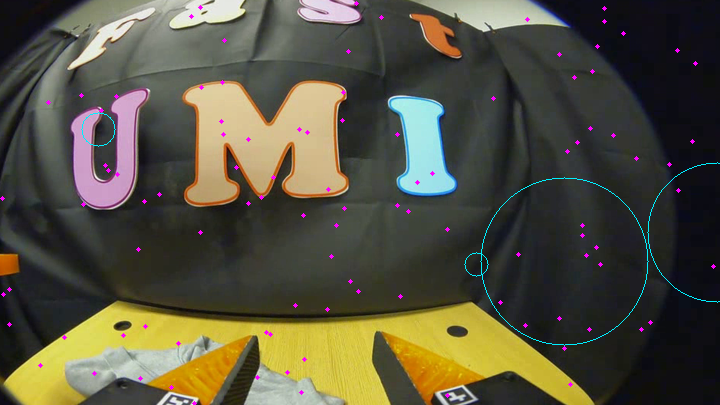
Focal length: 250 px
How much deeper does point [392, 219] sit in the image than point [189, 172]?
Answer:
About 142 mm.
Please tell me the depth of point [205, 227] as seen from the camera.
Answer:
About 433 mm.
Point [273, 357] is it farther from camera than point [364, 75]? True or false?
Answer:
False.
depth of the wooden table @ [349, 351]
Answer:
About 458 mm.
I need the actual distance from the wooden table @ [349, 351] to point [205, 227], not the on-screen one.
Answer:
About 446 mm.
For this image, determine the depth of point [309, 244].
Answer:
About 504 mm.
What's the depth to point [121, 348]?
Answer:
About 237 mm.
